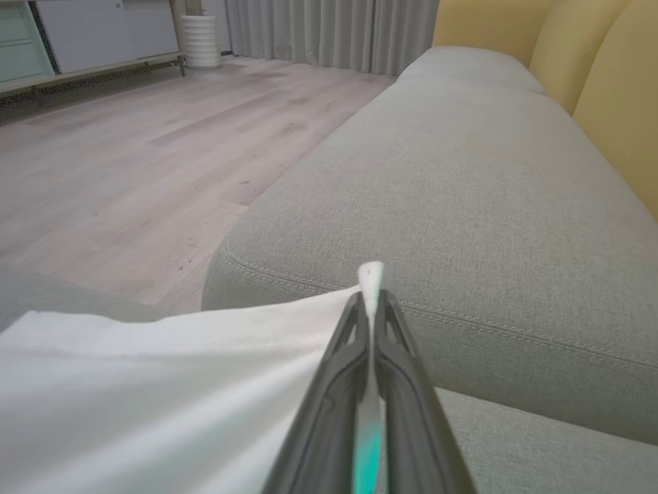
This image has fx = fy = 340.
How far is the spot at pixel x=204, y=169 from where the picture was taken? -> 1343 millimetres
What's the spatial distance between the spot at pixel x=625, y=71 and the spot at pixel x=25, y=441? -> 1136 millimetres
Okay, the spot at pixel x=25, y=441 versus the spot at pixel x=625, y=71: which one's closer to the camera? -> the spot at pixel x=25, y=441
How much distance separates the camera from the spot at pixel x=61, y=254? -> 911 millimetres
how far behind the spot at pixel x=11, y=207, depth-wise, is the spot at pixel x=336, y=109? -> 975 millimetres
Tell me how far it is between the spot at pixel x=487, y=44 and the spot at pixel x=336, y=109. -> 984 millimetres
